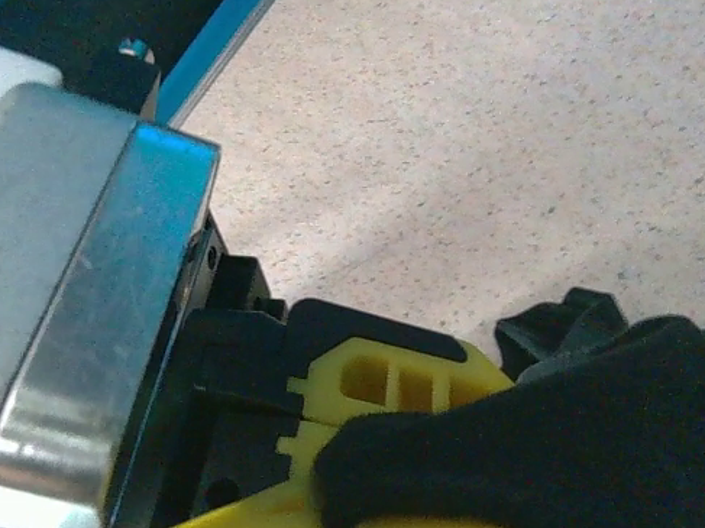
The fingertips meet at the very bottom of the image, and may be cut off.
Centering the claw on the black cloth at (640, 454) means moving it 44 mm to the right and 14 mm up.
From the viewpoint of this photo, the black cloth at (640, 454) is 83 mm away.
